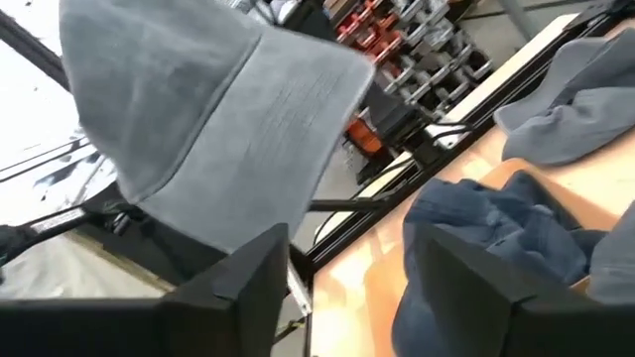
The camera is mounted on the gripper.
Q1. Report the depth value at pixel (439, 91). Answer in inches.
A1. Close to 83.5 inches.

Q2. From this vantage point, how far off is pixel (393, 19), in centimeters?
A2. Roughly 195.8 centimeters from the viewpoint.

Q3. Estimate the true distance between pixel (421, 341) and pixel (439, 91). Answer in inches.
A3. Roughly 81.4 inches in a straight line.

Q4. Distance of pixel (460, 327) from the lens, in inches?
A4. That's 3.0 inches.

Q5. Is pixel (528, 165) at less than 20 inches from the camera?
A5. Yep.

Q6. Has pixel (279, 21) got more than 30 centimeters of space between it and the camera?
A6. Yep.

